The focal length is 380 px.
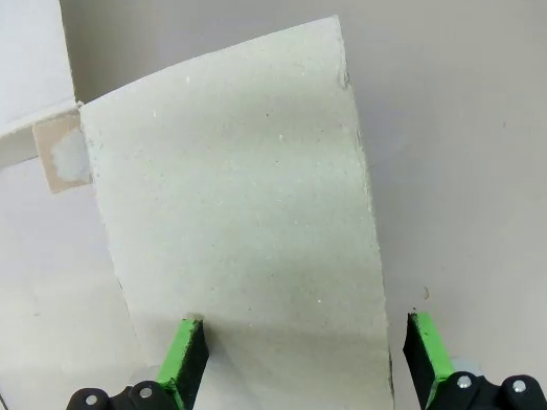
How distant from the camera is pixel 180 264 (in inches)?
5.52

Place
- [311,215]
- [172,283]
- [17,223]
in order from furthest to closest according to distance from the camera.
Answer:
[17,223] > [172,283] > [311,215]

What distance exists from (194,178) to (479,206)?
25.2cm

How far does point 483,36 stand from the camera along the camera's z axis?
26.7 cm

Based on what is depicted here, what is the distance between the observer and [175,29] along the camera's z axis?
25.1cm

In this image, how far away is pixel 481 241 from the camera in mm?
287

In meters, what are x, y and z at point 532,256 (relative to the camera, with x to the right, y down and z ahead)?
(0.243, 0.047, 0.294)

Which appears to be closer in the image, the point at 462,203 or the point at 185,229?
the point at 185,229

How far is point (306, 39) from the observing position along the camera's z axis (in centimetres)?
10.5

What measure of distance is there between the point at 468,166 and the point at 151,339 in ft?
0.860

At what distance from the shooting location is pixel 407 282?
28.5 centimetres

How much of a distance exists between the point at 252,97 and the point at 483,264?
0.886 feet

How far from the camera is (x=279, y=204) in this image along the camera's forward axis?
0.120m

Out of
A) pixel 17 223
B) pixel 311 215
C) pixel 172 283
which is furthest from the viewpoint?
pixel 17 223

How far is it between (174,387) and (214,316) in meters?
0.039

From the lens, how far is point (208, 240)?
13.3 centimetres

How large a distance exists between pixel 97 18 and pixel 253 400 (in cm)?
27.8

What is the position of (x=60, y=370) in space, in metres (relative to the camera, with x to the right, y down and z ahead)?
(-0.188, 0.142, 0.271)

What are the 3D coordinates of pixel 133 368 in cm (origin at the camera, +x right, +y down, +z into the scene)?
(-11.6, 13.2, 27.4)

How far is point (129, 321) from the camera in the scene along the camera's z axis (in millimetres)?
270

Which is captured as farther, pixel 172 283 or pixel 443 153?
pixel 443 153

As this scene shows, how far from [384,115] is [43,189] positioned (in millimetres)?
266
